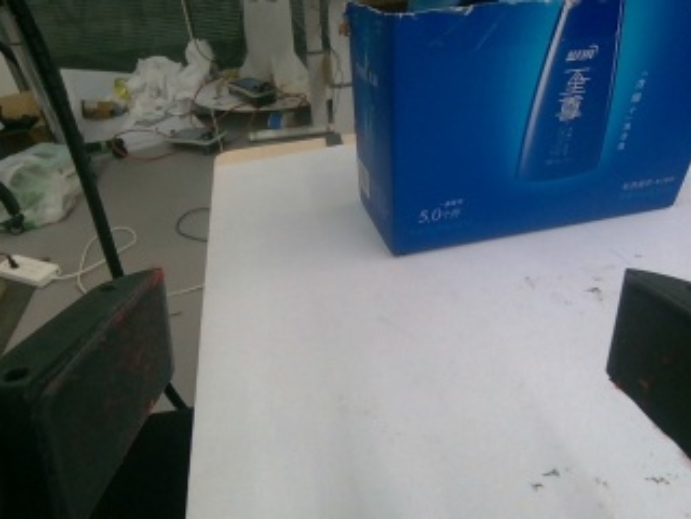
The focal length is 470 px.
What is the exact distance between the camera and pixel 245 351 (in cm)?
26.9

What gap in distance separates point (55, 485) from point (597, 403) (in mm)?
228

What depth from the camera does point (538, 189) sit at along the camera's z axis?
330 mm

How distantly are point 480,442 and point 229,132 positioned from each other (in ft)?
8.872

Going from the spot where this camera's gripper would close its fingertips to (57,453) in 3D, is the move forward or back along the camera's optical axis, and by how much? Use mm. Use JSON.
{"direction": "back", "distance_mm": 54}

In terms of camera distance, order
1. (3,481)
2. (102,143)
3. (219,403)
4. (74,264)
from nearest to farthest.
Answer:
1. (3,481)
2. (219,403)
3. (74,264)
4. (102,143)

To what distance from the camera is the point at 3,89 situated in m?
2.622

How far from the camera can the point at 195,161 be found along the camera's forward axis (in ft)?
7.921

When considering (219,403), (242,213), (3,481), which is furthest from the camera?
(242,213)

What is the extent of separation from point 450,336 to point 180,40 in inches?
125.14

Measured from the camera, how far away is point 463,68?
0.273 metres

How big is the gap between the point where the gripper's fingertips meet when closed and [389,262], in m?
0.216

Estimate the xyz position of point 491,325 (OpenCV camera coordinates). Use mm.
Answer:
(84, 38, 270)

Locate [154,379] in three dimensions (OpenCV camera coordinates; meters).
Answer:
(-0.034, 0.022, 0.084)

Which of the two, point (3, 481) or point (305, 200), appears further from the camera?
point (305, 200)

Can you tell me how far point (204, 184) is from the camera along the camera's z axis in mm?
2146

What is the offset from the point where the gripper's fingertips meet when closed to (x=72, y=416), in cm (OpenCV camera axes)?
(-4.5, 1.4, -5.1)

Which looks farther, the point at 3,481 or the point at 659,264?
the point at 659,264

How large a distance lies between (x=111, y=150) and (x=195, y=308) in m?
1.667

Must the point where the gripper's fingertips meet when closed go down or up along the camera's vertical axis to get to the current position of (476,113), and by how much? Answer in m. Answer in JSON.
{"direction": "up", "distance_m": 0.097}

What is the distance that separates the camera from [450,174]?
309 millimetres

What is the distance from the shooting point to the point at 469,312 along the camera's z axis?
0.921ft

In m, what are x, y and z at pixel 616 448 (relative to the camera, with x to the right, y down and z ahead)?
(0.117, 0.081, 0.201)

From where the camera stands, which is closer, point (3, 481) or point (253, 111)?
point (3, 481)

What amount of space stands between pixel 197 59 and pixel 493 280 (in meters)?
3.064

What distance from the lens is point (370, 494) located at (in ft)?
0.645

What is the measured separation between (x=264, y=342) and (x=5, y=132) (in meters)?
2.655
